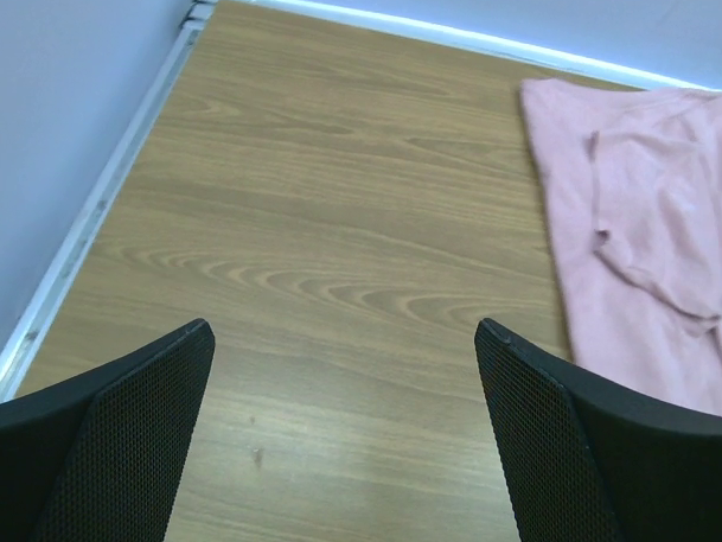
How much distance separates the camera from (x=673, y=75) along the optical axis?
1.706 ft

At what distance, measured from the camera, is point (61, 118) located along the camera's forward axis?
383mm

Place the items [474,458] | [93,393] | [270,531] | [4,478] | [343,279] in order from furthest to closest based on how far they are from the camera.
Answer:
[343,279] → [474,458] → [270,531] → [93,393] → [4,478]

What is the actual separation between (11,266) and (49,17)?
192 mm

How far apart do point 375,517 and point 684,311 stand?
30.2cm

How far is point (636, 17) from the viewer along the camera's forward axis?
1.549 ft

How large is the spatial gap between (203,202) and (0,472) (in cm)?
34.9

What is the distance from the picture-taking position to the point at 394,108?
456 mm

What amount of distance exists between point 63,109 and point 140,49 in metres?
0.13

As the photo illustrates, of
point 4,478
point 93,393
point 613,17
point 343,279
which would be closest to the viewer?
point 4,478

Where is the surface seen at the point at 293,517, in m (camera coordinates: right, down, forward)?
(-0.044, 0.158, 0.296)

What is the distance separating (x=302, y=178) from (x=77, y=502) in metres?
0.35

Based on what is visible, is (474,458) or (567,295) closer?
(474,458)

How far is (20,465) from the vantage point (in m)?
0.07

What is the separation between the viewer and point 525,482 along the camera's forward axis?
0.11 meters

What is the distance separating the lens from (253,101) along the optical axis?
0.44 metres

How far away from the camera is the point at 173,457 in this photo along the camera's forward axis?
11.8cm

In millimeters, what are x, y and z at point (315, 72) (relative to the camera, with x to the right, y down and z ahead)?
(-46, -200, 468)

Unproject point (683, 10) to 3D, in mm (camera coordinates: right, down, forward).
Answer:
(321, -259, 458)

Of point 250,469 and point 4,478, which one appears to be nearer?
point 4,478

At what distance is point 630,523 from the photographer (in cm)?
6.6

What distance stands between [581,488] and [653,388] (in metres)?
0.34

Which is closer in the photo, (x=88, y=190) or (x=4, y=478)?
(x=4, y=478)
